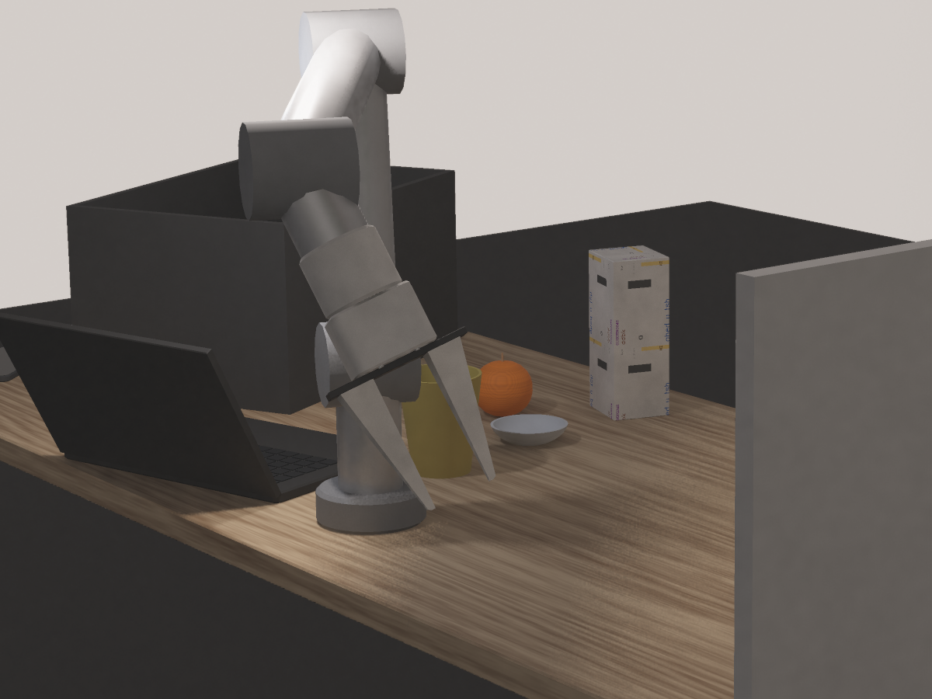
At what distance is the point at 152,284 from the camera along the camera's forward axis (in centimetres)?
321.8

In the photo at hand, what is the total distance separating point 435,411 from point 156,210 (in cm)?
67.9

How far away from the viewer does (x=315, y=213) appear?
2.313 meters

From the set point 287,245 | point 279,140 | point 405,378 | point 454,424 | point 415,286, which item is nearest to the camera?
point 279,140

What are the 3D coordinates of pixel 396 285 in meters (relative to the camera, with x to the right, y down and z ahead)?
(-0.058, -0.053, 2.318)

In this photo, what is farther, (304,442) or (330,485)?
(304,442)

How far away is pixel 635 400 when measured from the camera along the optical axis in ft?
10.218

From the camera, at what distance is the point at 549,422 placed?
3056 millimetres

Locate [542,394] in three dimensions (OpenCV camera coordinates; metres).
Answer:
(0.089, 0.053, 3.235)

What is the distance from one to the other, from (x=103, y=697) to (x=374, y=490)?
2266 mm

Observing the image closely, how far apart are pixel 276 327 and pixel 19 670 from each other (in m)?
2.039

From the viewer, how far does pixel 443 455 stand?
2883mm

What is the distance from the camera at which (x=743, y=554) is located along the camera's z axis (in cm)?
205.8

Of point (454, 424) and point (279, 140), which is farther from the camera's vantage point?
point (454, 424)

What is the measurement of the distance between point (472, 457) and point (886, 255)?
37.86 inches

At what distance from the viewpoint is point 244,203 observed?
7.735 feet

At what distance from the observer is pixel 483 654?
237.5 cm

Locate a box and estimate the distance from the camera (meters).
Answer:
(629, 332), 3.095 meters
